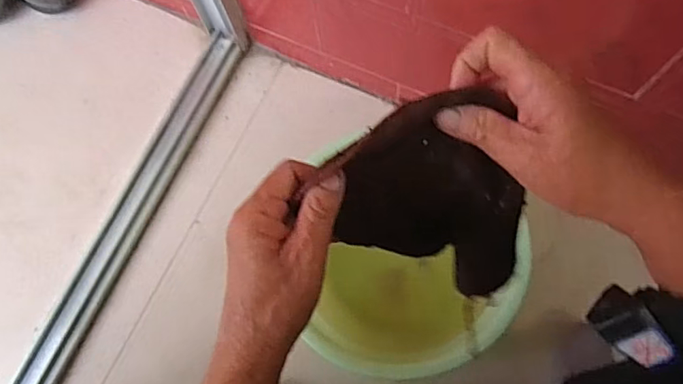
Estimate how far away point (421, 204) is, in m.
0.33
